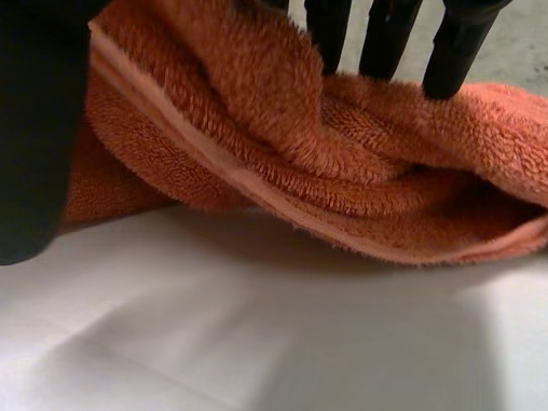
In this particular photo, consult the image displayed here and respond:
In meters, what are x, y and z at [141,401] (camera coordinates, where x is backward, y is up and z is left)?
(-0.110, -0.052, 0.035)

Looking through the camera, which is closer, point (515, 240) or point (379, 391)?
point (379, 391)

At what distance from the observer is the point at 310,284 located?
0.161 metres

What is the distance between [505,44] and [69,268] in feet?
1.820

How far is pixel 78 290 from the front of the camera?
0.486ft

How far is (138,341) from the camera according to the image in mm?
129

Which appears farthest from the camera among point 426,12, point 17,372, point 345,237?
point 426,12

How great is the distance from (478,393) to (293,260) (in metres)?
0.079

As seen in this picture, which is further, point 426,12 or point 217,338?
point 426,12

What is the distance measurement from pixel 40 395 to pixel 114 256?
0.221 ft

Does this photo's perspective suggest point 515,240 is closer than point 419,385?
No

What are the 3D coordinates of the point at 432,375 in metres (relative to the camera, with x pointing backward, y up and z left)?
(-0.125, -0.050, -0.046)

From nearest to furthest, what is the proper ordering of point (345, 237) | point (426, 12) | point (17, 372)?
point (17, 372)
point (345, 237)
point (426, 12)

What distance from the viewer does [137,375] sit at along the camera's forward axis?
117 millimetres

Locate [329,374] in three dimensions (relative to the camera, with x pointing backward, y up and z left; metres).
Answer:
(-0.123, -0.049, -0.016)

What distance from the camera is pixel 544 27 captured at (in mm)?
504

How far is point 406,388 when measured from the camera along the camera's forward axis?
120 mm

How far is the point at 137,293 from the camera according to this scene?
0.490 ft

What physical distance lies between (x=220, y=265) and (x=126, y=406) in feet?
0.226

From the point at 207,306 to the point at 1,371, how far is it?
0.064 meters

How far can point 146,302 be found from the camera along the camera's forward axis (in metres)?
0.146

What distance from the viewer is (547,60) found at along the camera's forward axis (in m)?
0.513

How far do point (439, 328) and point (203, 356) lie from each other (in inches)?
3.09
